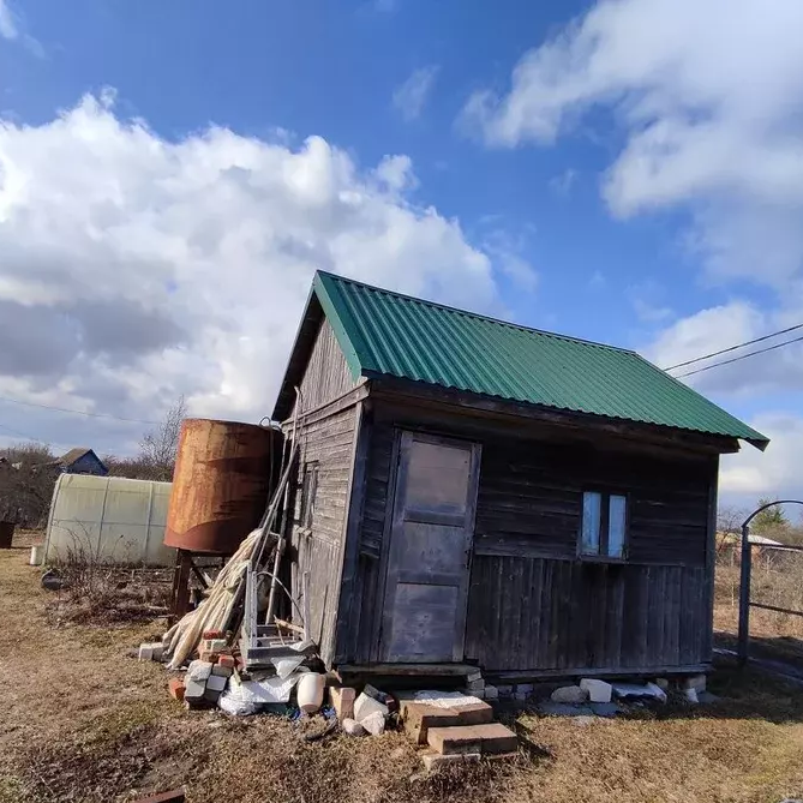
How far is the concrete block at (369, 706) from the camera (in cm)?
541.8
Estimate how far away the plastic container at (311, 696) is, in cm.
559.4
